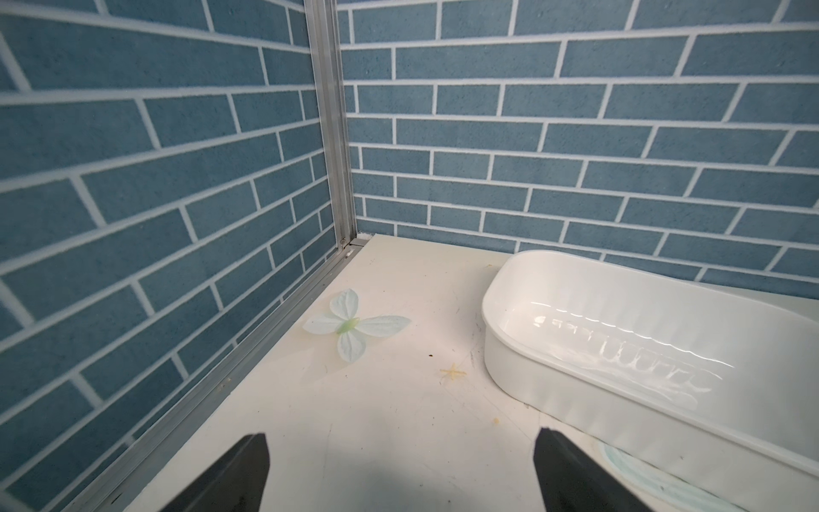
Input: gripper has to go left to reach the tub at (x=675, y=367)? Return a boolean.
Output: False
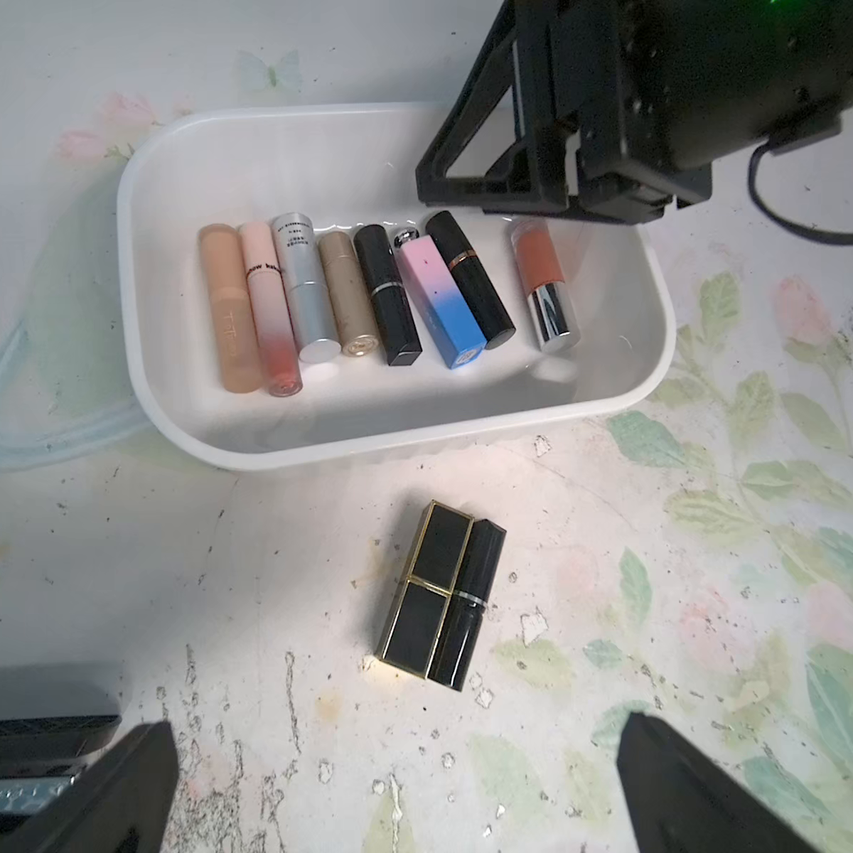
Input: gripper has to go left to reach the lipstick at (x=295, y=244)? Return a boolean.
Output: True
